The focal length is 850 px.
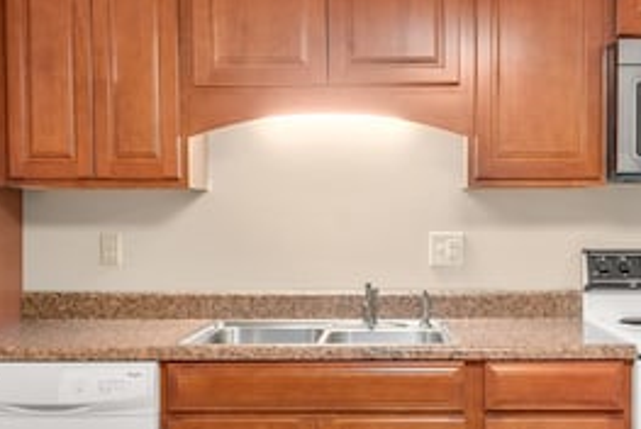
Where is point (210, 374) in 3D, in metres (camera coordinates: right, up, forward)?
(-0.32, -0.47, 2.53)

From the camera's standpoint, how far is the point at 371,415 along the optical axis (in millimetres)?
2501

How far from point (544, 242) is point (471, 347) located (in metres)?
0.77

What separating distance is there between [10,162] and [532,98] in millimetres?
1751

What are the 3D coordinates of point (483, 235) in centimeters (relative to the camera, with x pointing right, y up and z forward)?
(61, -8, 311)

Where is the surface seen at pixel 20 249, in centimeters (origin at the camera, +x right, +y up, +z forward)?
(-110, -13, 320)

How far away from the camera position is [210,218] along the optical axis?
10.4ft

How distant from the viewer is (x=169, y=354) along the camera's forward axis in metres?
2.52

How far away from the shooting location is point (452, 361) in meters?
2.49

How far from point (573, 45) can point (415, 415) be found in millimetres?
1314

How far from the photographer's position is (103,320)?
10.4 ft

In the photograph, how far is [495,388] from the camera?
8.11ft

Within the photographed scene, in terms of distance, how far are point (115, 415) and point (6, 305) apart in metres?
0.82

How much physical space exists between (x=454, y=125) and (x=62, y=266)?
1543mm

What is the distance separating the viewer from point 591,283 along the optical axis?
301 centimetres

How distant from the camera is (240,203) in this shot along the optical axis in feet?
10.4

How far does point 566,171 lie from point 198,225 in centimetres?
134

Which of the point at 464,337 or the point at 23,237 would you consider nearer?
the point at 464,337

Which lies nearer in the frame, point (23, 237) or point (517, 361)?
point (517, 361)

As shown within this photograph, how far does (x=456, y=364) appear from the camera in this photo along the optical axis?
2.49m
